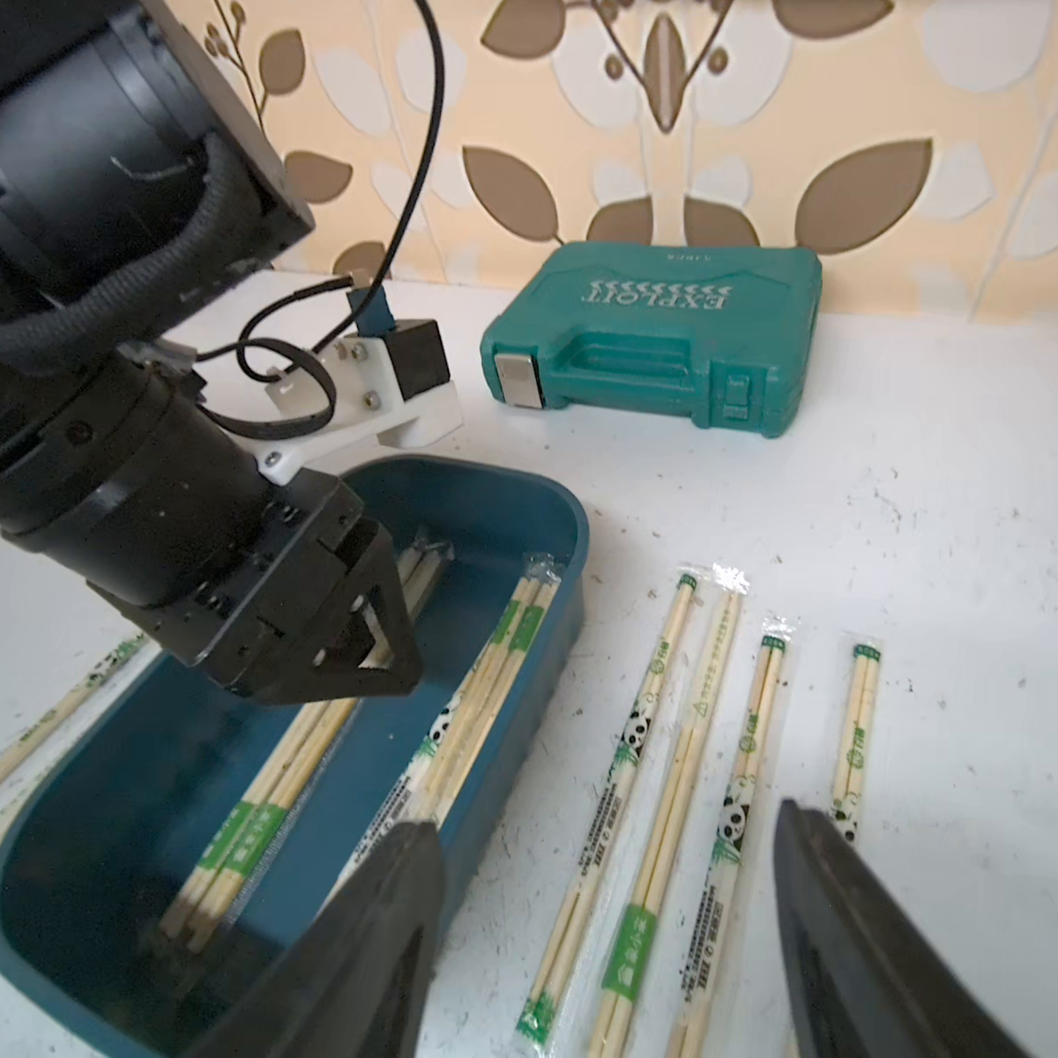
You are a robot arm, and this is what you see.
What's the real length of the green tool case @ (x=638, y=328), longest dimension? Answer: 24.0 cm
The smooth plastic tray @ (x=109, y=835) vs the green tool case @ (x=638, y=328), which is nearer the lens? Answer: The smooth plastic tray
